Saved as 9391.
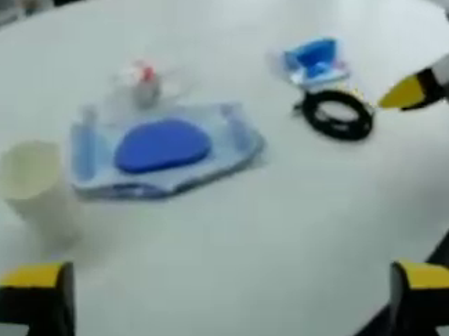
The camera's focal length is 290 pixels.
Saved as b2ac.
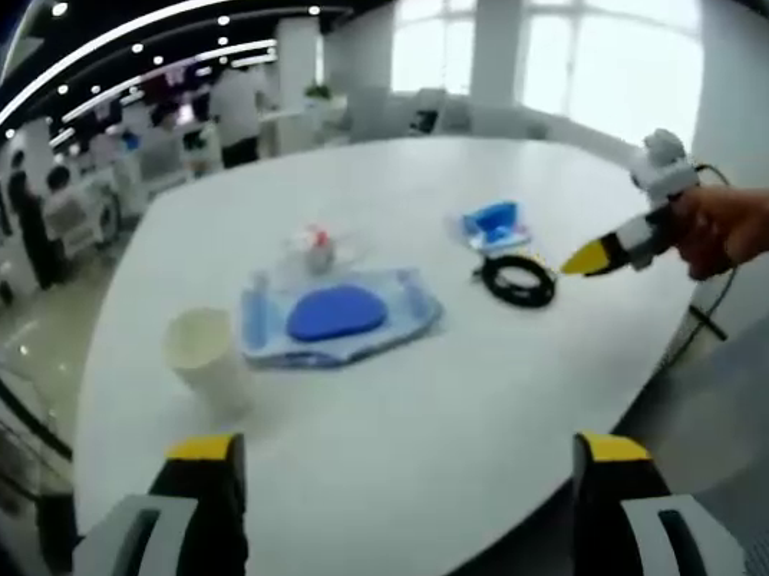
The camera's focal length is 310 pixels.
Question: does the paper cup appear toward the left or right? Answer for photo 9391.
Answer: Left.

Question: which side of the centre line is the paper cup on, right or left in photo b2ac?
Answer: Left.

